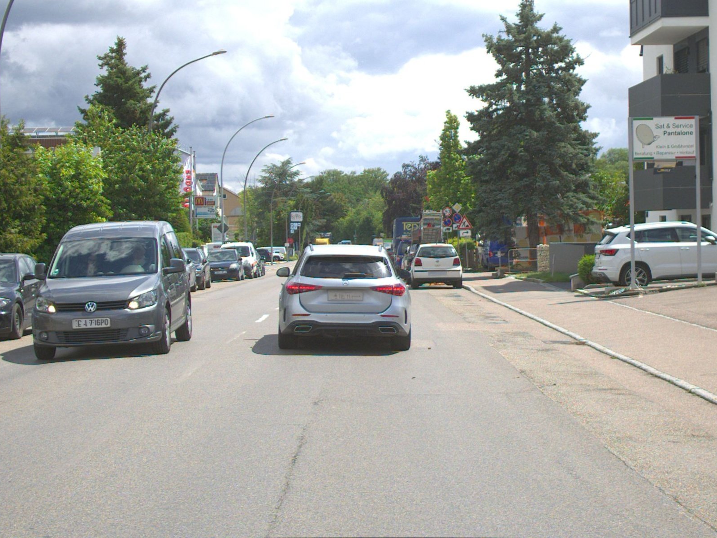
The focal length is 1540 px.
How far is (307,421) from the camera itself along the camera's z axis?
1299cm

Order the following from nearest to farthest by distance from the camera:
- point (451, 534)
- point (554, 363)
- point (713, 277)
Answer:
point (451, 534), point (554, 363), point (713, 277)

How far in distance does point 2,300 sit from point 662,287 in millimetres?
17459

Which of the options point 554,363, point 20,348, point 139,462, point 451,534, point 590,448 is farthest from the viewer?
point 20,348

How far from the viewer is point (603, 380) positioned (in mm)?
16846

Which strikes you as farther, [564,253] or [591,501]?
[564,253]

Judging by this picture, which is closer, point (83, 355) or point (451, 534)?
point (451, 534)

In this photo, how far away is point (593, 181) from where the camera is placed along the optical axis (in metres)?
63.4

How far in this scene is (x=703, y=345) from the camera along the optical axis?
2089 centimetres

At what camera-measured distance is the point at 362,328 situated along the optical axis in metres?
19.7

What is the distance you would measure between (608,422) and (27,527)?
6140 millimetres

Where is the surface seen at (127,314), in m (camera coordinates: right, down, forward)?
(-3.01, 0.59, 20.04)

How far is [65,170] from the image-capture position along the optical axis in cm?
4967

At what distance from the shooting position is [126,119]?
77.4 metres

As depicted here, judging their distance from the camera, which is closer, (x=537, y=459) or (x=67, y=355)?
(x=537, y=459)

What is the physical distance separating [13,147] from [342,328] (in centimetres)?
2227

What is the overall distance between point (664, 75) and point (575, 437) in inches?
1783

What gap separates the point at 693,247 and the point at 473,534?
2979cm

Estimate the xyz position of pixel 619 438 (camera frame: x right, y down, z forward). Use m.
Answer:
(2.02, 1.31, 11.91)

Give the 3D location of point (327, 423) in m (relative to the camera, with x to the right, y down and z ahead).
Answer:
(-0.26, 1.29, 12.90)

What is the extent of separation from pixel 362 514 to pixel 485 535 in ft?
2.75

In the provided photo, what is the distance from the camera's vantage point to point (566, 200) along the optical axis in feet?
208

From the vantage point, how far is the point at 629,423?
12.8m
